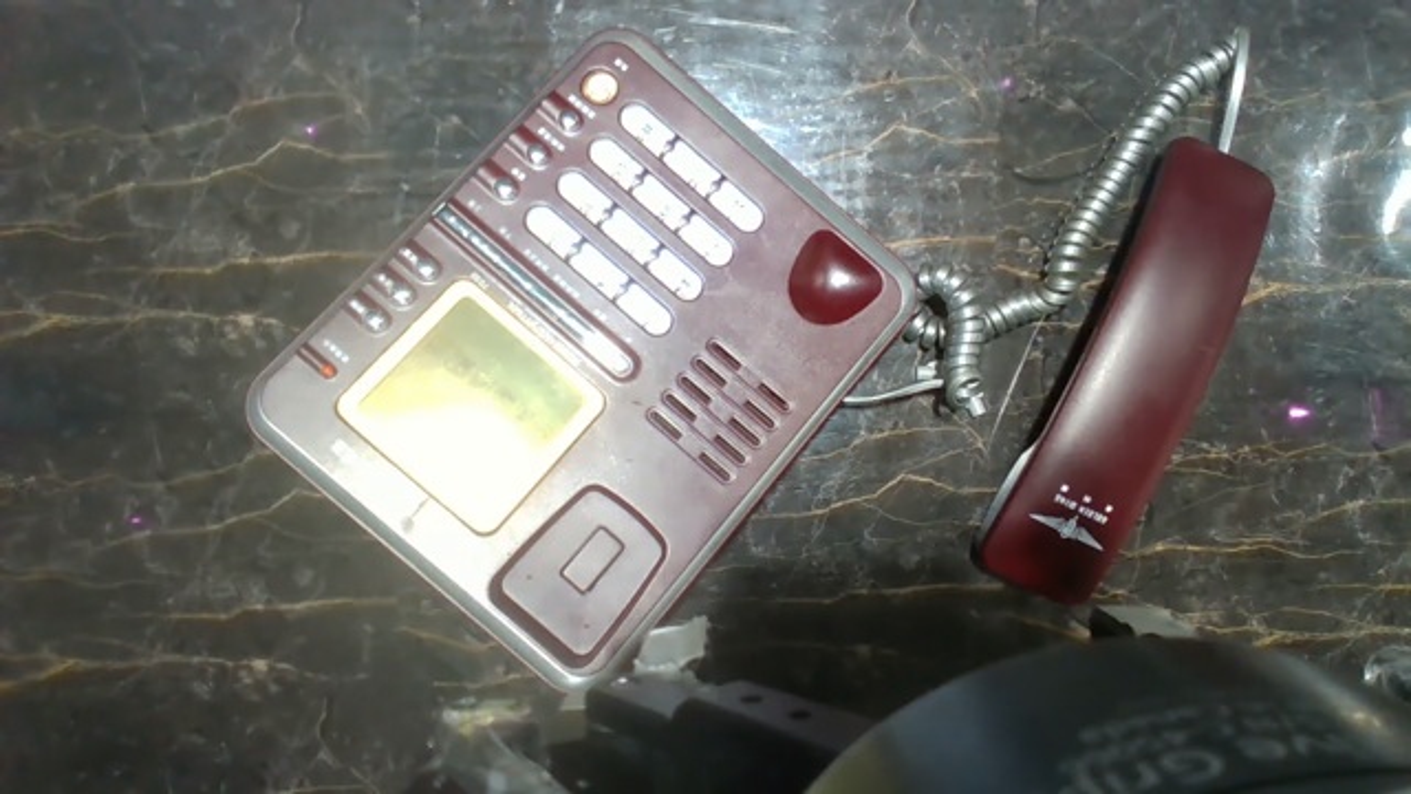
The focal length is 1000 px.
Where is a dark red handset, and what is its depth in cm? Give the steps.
Position in the image: (1081, 484)
Opposite edges: (1029, 590), (1239, 162)
Size in pixels = √((1239 - 1029)² + (590 - 162)²) = 477 px
Real size ≈ 19.0 cm
Depth = focal length × real size / size in pixels = 1000 × 19.0 / 477 = 39.8 cm
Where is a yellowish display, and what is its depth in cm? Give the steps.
Position in the image: (472, 404)
Opposite edges: (398, 340), (546, 472)
Size in pixels = √((546 - 398)² + (472 - 340)²) = 198 px
Real size ≈ 7.3 cm
Depth = focal length × real size / size in pixels = 1000 × 7.3 / 198 = 36.9 cm
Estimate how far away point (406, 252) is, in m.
0.371
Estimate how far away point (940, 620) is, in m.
0.427
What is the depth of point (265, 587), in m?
0.428
